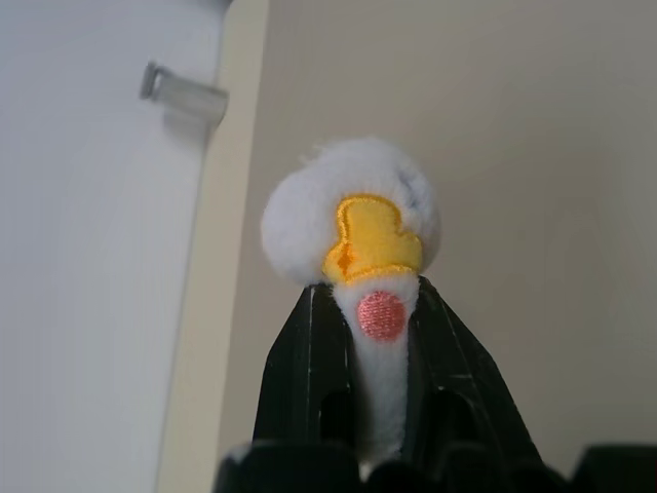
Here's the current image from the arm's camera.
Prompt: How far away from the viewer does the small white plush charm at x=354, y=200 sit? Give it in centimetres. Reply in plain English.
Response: The depth of the small white plush charm at x=354, y=200 is 8.3 centimetres.

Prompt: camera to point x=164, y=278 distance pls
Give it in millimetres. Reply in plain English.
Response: Point x=164, y=278 lies at roughly 571 millimetres from the camera.

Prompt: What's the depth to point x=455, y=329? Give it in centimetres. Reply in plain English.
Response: Looking through the camera, point x=455, y=329 is about 7.1 centimetres away.

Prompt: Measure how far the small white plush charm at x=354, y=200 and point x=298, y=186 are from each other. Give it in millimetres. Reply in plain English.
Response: A straight line from the small white plush charm at x=354, y=200 to point x=298, y=186 would be 15 millimetres long.

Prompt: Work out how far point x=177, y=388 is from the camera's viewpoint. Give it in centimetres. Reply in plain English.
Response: The z-distance from the camera to point x=177, y=388 is 52.2 centimetres.

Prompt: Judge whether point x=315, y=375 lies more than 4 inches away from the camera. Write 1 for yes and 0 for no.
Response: 0

